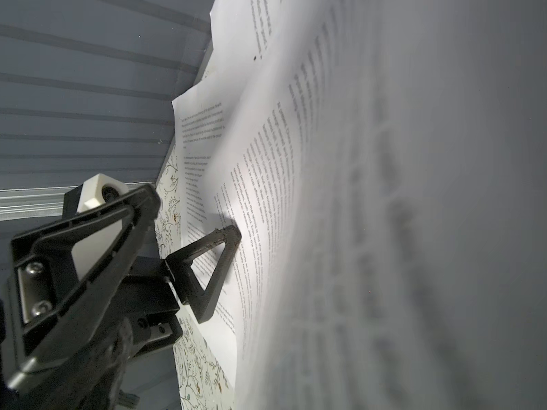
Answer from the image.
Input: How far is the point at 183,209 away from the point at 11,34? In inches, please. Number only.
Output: 9.0
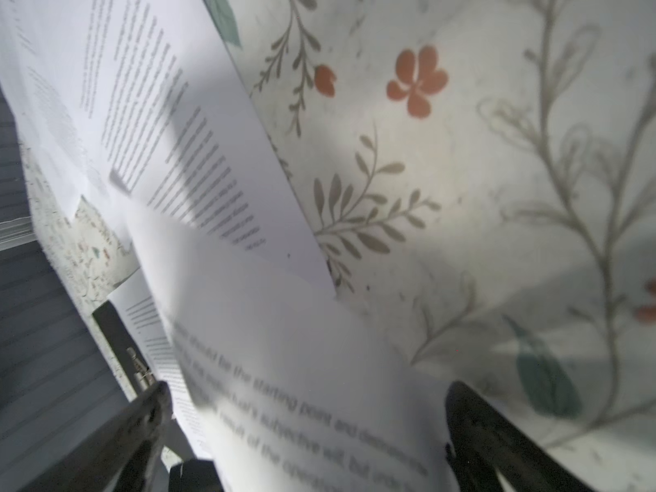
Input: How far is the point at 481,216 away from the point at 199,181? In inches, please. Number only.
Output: 5.6
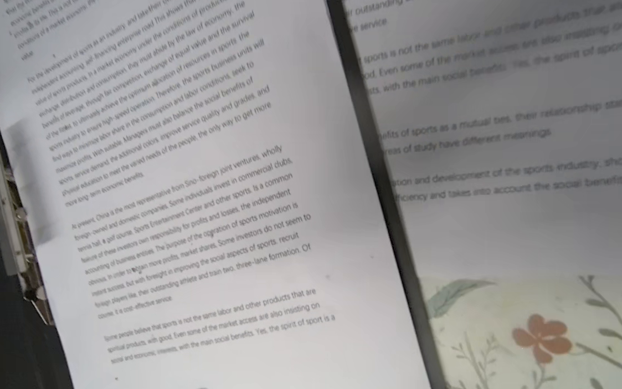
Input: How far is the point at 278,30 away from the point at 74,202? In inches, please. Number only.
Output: 6.1
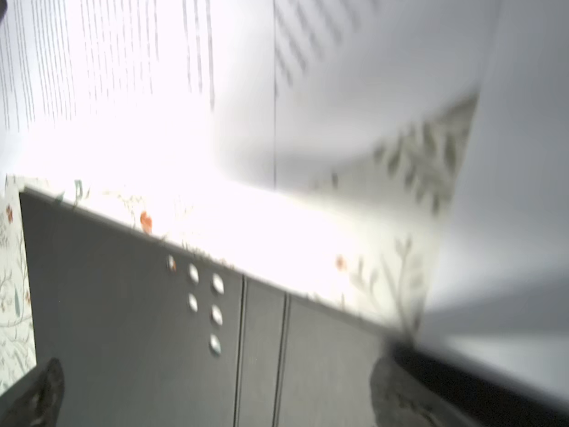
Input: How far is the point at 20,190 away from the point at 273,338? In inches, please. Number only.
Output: 10.0
